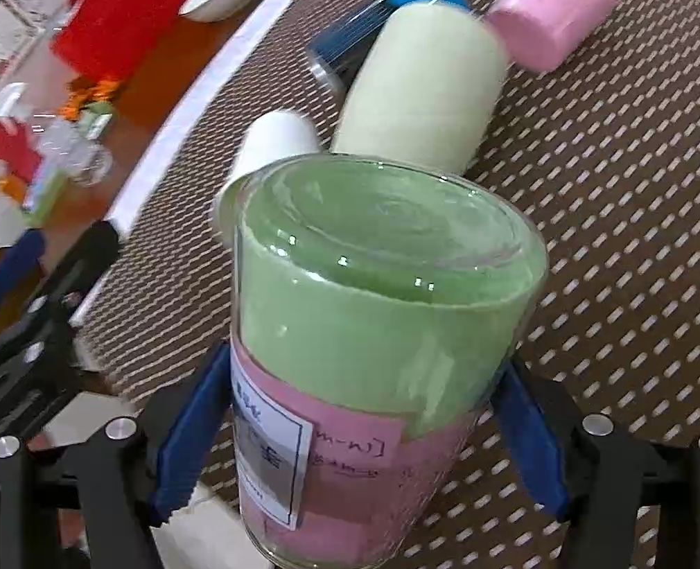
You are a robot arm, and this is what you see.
Of the spot at [179, 231] and the spot at [317, 297], the one farther from the camera is the spot at [179, 231].
In this image, the depth of the spot at [80, 214] is roughly 21.6 inches.
Measured from the camera, the closer of the spot at [53, 400] and the spot at [224, 68] is the spot at [53, 400].
Relative to the camera, the spot at [591, 10] sits at a depth of 7.0 inches.
